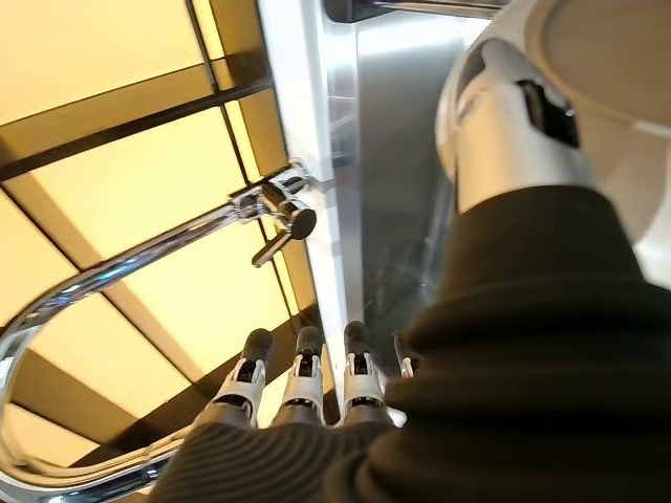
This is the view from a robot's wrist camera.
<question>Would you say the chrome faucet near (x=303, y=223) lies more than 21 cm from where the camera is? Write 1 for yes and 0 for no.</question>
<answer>1</answer>
